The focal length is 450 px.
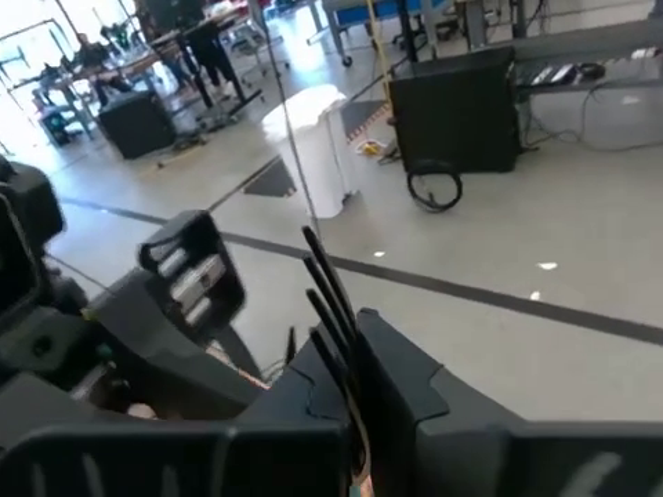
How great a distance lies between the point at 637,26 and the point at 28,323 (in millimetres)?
2417

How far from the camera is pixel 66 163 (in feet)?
16.647

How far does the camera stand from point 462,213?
2186 mm

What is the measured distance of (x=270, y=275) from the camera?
225.8cm

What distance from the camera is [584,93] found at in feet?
8.806

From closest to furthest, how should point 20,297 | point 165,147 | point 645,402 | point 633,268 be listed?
1. point 20,297
2. point 645,402
3. point 633,268
4. point 165,147

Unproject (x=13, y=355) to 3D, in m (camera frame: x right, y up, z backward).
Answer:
(-0.105, -0.035, -0.141)

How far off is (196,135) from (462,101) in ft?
9.963

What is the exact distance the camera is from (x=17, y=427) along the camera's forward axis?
115mm

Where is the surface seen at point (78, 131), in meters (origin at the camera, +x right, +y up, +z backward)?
(-3.170, 1.459, -5.435)

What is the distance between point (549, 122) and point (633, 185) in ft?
2.416

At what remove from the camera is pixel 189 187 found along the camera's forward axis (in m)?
3.556

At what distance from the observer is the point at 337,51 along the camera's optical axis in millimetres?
5048

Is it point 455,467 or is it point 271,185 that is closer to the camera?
point 455,467

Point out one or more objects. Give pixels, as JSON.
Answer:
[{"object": "dark slim fork", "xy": [326, 296]}]

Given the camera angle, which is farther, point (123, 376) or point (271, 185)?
point (271, 185)

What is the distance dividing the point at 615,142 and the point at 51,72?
547.3 cm

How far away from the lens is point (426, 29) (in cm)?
370.4
